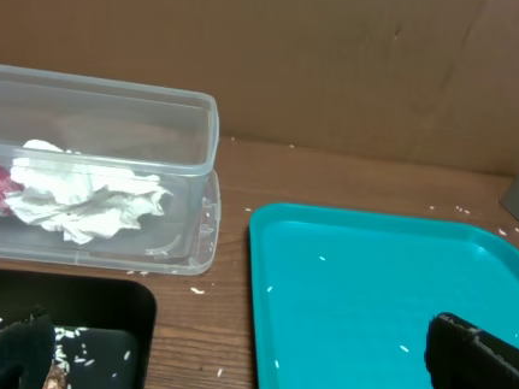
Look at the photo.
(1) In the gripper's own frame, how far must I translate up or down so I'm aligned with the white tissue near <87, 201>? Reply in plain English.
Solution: The up/down offset of the white tissue near <87, 201> from the tool axis, in the gripper's frame, is 7.8 cm down.
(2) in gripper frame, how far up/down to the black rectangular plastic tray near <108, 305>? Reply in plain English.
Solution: In gripper coordinates, the vertical correction needed to align with the black rectangular plastic tray near <108, 305> is 11.7 cm down.
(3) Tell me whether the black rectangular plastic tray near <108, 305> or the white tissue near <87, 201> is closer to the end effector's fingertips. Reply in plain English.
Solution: Checking the black rectangular plastic tray near <108, 305> against the white tissue near <87, 201>, the one nearer my gripper is the black rectangular plastic tray.
